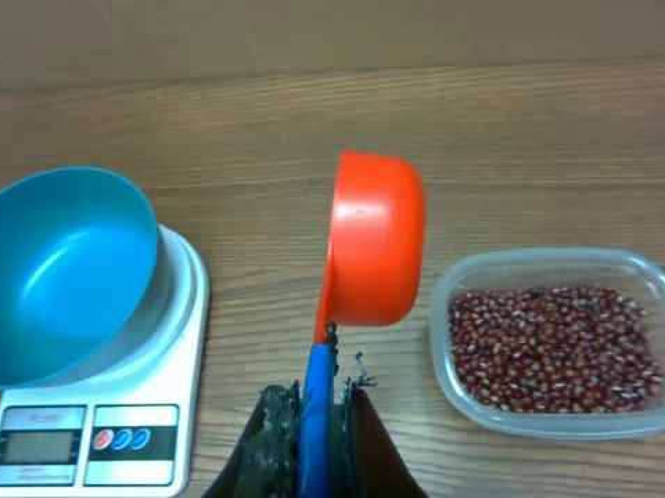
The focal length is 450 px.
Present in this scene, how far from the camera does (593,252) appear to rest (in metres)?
0.31

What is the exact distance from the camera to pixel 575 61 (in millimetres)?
495

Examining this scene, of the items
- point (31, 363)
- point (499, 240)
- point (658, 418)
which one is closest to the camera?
point (658, 418)

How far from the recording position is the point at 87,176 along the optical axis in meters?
0.34

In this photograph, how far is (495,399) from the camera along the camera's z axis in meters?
0.30

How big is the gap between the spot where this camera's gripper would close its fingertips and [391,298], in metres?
0.05

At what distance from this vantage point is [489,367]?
308mm

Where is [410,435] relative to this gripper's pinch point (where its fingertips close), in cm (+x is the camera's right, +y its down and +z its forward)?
(5.8, 10.2, 23.5)

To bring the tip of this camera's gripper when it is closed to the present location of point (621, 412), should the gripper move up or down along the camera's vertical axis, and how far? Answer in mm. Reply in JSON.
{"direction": "down", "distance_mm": 63}

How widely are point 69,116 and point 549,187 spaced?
532 millimetres

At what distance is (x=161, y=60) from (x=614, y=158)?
0.50 meters

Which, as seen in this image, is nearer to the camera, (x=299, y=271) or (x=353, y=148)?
(x=299, y=271)

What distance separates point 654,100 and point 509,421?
0.39 m

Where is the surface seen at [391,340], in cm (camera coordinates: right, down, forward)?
(4.7, 7.4, 36.5)

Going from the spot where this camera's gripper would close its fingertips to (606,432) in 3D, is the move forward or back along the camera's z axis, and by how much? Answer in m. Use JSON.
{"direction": "forward", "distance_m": 0.165}

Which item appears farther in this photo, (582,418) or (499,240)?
(499,240)

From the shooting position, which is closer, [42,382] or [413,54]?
[42,382]

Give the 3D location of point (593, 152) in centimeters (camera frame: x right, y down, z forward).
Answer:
(25.3, -9.3, 43.4)

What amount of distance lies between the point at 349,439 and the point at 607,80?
0.54 m

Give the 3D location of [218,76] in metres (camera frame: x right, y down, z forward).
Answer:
(-0.137, -0.206, 0.534)

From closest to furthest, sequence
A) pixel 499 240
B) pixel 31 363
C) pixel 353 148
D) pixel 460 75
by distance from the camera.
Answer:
pixel 31 363
pixel 499 240
pixel 353 148
pixel 460 75

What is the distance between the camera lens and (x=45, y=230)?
1.212 ft

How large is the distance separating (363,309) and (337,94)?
41.3 centimetres

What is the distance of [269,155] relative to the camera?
1.536 ft

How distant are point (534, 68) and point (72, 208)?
0.48m

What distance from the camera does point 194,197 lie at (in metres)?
0.45

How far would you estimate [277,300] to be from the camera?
39.0 cm
